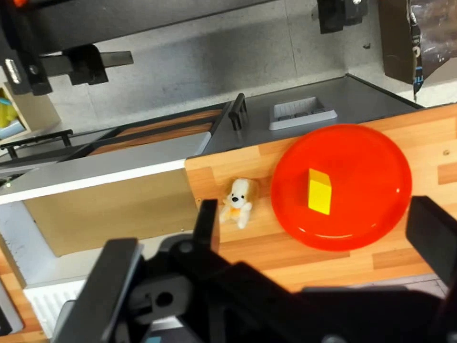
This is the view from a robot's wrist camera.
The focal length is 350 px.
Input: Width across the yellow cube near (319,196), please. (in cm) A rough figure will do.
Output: About 3 centimetres
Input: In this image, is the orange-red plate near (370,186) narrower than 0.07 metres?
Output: Nope
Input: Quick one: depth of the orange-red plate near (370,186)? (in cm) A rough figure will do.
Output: About 47 centimetres
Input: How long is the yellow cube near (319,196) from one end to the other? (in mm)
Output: About 53 millimetres
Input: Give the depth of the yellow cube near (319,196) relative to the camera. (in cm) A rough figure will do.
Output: About 43 centimetres
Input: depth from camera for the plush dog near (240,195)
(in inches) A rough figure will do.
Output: About 18 inches
